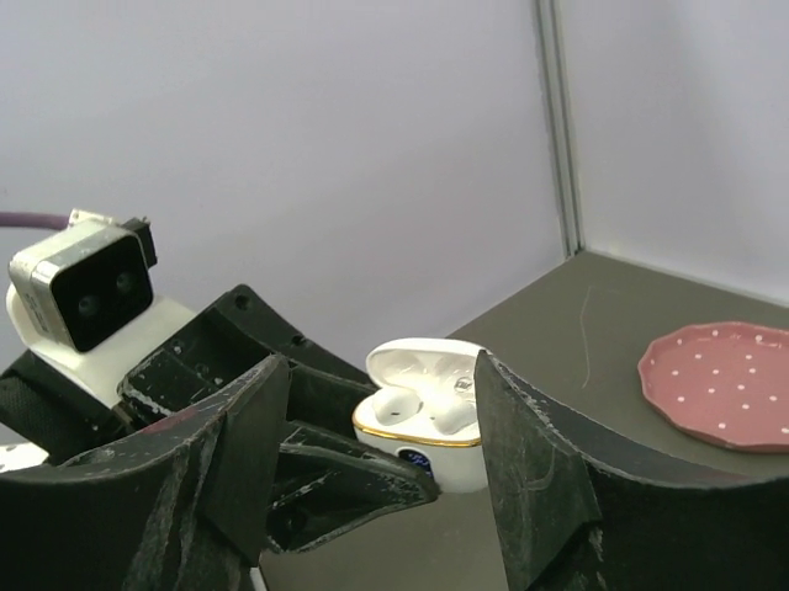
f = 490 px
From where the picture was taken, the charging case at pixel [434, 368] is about 17 centimeters away.
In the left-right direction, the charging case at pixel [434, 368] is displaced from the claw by 2 centimeters right.
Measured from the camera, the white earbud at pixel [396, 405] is 17 centimeters away.
